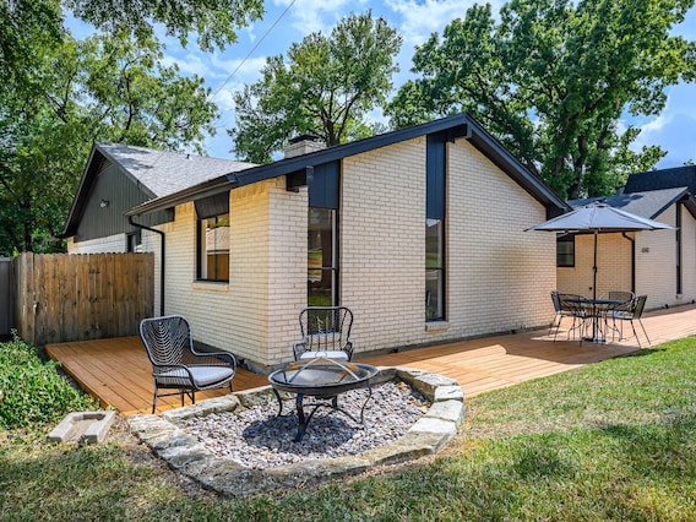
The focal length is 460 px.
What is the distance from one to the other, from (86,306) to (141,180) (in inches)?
116

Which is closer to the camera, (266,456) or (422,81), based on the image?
(266,456)

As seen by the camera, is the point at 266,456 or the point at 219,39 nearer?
the point at 266,456

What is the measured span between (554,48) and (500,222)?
1485 cm

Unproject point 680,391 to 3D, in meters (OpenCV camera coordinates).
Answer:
(3.44, 1.35, 4.62)

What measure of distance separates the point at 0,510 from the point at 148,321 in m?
2.44

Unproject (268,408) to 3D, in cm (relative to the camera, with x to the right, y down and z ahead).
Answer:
(-80, 149, 466)

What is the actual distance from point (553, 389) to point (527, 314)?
479cm

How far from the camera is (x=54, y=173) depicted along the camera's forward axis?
1963 cm

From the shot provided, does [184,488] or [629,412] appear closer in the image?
[184,488]

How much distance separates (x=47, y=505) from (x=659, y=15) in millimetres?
22243

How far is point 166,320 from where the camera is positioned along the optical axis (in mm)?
5265

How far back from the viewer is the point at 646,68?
692 inches

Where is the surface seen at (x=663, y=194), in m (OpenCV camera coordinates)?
(10.47, -2.21, 14.88)

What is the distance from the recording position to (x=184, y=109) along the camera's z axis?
77.8 feet

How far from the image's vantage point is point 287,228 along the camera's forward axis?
6.33 meters

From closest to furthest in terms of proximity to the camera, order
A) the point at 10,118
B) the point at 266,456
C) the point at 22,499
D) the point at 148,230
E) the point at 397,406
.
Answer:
the point at 22,499, the point at 266,456, the point at 397,406, the point at 148,230, the point at 10,118

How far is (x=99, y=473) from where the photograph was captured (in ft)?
10.2

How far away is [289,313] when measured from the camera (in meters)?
6.35

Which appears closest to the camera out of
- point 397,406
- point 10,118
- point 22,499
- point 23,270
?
point 22,499

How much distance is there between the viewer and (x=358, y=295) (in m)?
7.08

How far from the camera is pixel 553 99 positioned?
69.0 ft

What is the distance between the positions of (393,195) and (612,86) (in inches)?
612
